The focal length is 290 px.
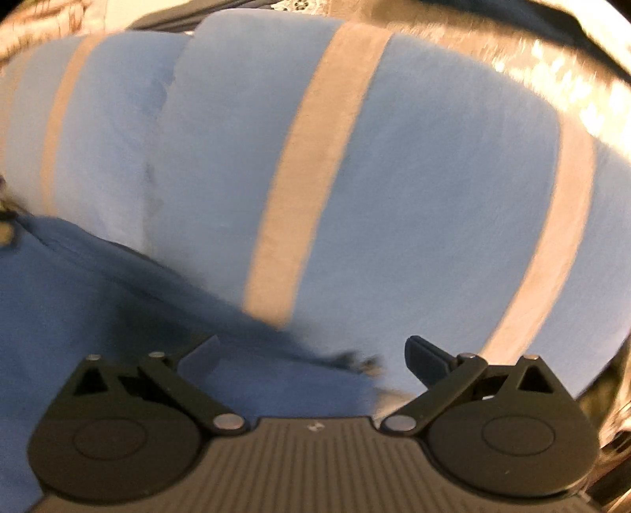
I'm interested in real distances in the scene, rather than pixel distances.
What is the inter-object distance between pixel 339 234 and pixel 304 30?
18.5 centimetres

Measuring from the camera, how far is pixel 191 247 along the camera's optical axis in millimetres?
267

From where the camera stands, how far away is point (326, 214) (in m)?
0.222

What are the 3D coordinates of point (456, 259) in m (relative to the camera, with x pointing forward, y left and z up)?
(0.207, -0.110, 0.003)

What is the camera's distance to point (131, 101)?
0.247 meters

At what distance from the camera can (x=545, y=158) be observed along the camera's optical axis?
0.551 feet

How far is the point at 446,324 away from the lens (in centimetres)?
22.6

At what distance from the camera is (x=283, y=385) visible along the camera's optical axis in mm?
248

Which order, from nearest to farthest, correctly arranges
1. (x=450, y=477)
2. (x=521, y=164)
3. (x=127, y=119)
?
(x=450, y=477), (x=521, y=164), (x=127, y=119)

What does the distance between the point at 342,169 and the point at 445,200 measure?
8.0 cm

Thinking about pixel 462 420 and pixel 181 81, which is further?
pixel 181 81

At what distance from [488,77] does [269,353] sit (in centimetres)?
32.0

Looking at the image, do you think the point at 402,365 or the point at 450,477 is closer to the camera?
the point at 450,477

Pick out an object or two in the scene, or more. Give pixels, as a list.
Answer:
- darker blue cloth [79,296]

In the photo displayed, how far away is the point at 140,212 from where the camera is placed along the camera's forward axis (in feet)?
0.946

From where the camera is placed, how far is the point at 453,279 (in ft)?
0.697

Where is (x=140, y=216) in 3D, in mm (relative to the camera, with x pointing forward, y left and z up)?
(289, 196, 54)

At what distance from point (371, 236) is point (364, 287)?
0.043 meters
